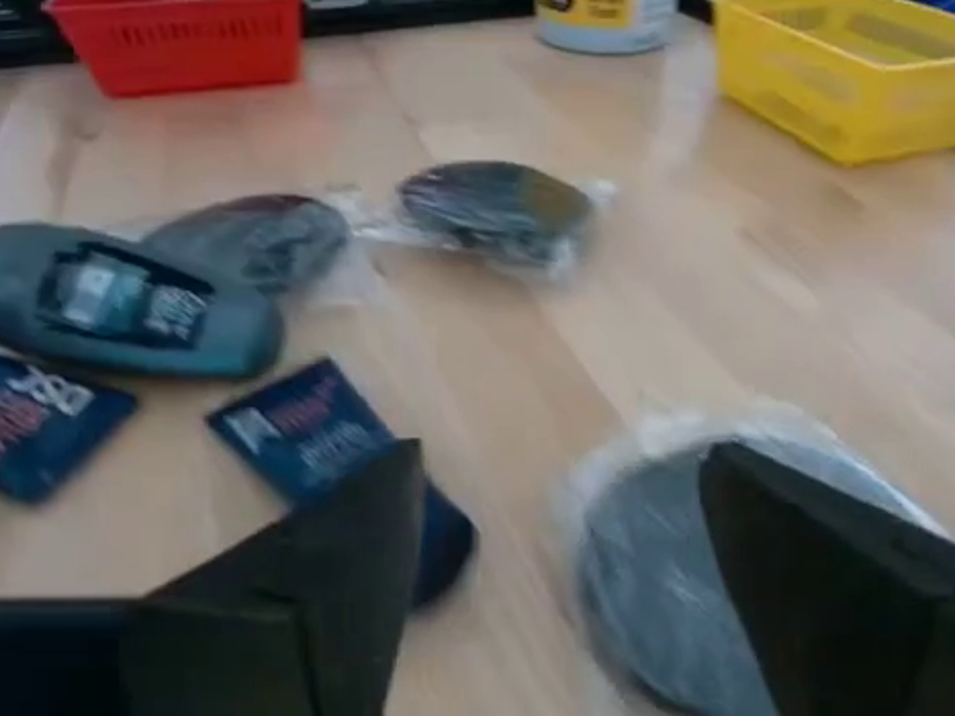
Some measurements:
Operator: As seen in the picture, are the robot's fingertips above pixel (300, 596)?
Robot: yep
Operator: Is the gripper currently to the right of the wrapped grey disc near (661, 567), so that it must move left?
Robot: nope
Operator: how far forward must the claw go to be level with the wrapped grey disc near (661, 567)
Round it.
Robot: ~0.04 m
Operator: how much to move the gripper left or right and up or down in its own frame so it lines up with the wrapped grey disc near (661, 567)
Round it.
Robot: right by 0.03 m / down by 0.06 m
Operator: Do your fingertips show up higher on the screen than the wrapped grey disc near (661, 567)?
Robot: yep
